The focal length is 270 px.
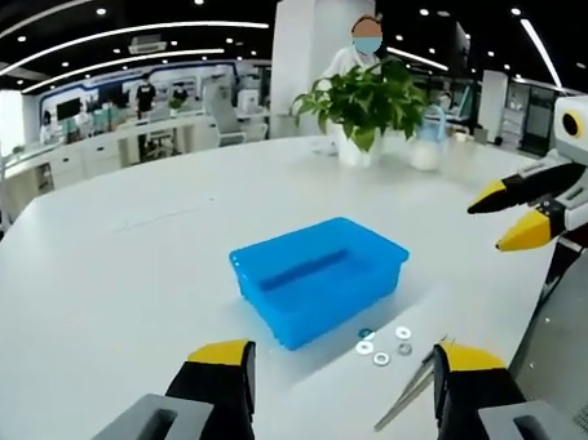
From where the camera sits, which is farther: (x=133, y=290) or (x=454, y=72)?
(x=454, y=72)

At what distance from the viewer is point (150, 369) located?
21.1 cm

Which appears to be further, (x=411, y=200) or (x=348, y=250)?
(x=411, y=200)

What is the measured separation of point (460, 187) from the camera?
62.5cm

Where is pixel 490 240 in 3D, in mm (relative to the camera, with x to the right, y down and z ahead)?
(338, 40, 385)

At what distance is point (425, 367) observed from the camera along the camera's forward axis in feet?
0.66

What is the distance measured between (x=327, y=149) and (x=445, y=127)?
0.46 metres

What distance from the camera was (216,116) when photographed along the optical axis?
2.28 metres

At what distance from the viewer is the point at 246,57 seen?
4456mm

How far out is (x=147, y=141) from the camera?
12.679 feet

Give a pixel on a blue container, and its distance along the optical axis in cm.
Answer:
(317, 275), 33.8 cm

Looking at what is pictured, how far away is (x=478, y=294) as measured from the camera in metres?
0.28

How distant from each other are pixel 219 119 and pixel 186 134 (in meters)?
0.55

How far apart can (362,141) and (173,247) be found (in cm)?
53.6

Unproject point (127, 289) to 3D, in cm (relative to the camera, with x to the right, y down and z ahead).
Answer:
(-23.2, 9.4, 31.5)

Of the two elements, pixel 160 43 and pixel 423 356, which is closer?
pixel 423 356

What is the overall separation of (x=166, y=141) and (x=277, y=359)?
4.48m

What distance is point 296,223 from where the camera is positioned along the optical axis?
0.47 metres
